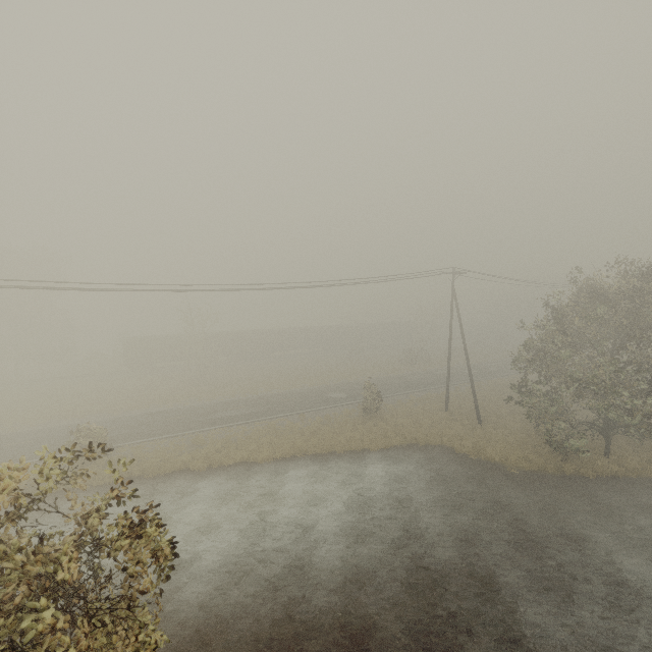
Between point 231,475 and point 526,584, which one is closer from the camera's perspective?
point 526,584

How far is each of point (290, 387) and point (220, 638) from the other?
27861 millimetres

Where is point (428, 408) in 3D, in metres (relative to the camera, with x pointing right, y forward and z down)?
(9.18, 29.22, 7.35)

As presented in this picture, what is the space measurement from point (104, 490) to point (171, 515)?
200 inches

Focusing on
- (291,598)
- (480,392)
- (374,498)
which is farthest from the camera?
(480,392)

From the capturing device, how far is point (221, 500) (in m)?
16.8

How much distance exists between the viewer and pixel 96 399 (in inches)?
1346

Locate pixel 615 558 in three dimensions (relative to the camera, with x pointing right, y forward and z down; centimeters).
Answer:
(1095, 1232, 880)

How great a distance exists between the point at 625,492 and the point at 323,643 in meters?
16.6

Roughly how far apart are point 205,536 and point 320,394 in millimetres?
20024

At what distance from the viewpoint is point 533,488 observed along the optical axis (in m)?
16.9

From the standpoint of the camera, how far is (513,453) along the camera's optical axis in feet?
65.6

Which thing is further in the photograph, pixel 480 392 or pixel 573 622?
pixel 480 392

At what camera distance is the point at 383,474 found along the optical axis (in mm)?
18875

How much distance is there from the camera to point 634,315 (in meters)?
15.9

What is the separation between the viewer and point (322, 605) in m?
10.7

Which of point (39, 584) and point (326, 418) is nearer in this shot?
point (39, 584)

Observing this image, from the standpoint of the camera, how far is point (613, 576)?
11562 millimetres

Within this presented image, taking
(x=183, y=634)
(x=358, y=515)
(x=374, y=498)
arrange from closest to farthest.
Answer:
(x=183, y=634)
(x=358, y=515)
(x=374, y=498)

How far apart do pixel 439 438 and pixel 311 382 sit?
19521 millimetres

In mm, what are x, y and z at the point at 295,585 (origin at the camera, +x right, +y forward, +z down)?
(-1062, 11516, 9159)
